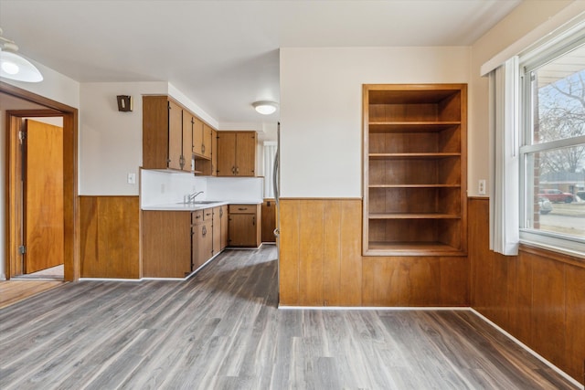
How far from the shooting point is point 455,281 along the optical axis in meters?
2.69

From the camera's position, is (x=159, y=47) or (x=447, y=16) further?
(x=159, y=47)

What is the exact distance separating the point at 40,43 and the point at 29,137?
170 centimetres

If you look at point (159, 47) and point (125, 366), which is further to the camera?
point (159, 47)

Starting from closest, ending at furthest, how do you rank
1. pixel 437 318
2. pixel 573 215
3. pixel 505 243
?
1. pixel 573 215
2. pixel 505 243
3. pixel 437 318

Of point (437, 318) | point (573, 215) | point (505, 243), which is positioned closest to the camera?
point (573, 215)

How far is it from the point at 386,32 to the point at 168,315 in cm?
308

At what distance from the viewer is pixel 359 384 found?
165 cm

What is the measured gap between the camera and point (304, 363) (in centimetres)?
185

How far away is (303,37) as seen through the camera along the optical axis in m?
2.52

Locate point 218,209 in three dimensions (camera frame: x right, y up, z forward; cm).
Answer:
(-122, -24, 476)

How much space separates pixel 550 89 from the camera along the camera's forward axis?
190cm

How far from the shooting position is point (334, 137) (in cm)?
268

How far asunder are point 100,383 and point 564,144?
309 centimetres

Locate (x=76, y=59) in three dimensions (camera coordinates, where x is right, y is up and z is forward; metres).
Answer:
(-2.18, 1.36, 2.92)

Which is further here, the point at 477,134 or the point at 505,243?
the point at 477,134

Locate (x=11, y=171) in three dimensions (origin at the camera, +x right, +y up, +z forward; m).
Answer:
(-3.46, 0.29, 3.56)

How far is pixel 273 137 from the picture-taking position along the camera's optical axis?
235 inches

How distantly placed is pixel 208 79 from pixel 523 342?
3825 millimetres

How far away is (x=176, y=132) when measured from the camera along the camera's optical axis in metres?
3.72

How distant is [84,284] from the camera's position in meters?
3.39

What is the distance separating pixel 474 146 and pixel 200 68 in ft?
9.27

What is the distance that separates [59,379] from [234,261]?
2.83 meters
